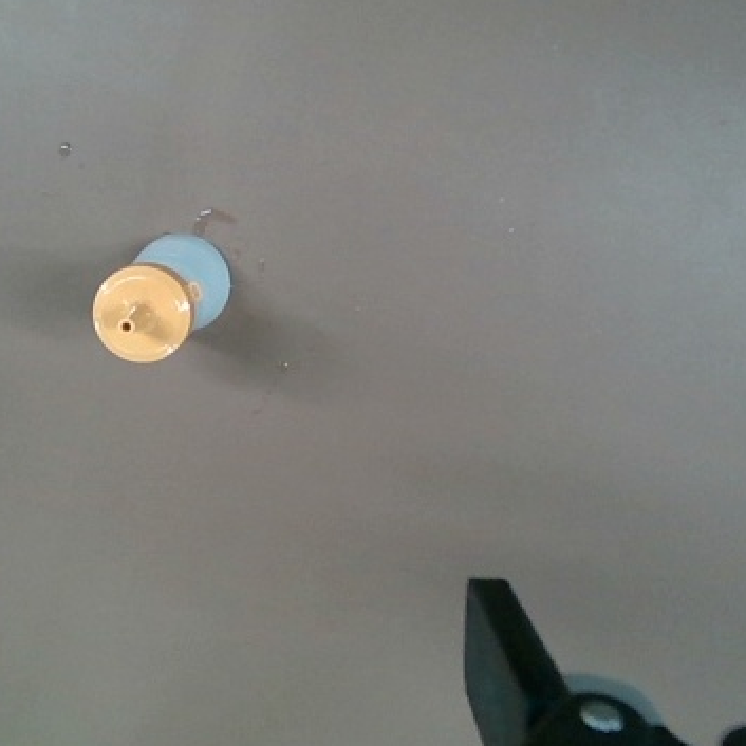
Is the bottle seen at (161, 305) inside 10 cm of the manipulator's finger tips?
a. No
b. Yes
a
